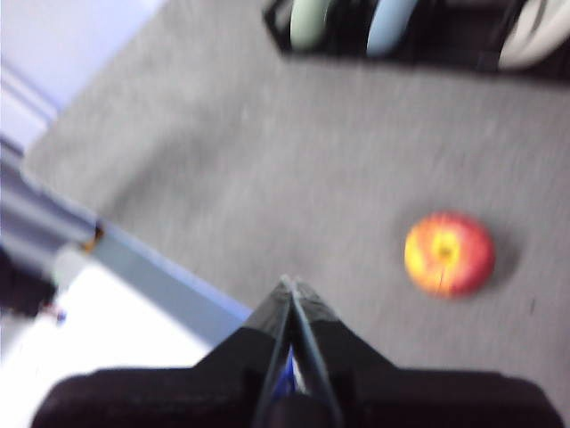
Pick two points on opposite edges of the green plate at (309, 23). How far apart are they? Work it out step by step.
Actual size ≈ 4.7 cm
Opposite edges: (289, 25), (325, 25)
Size in pixels = 325 - 289 = 36 px
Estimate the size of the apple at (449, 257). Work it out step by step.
Actual size ≈ 6.8 cm
Opposite edges: (449, 212), (449, 295)
Size in pixels = 295 - 212 = 83 px
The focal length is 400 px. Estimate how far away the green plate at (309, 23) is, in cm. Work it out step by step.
Distance = focal length × actual size / size in pixels = 400 × 4.7 / 36 = 52.2 cm
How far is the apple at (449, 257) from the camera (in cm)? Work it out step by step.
Distance = focal length × actual size / size in pixels = 400 × 6.8 / 83 = 32.8 cm
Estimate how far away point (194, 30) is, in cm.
78.2
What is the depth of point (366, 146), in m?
0.48
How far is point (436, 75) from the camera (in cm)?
49.6
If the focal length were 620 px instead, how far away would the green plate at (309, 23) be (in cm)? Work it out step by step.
Distance = focal length × actual size / size in pixels = 620 × 4.7 / 36 = 80.9 cm
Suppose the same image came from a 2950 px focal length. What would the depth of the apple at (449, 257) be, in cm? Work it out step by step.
Distance = focal length × actual size / size in pixels = 2950 × 6.8 / 83 = 241.7 cm
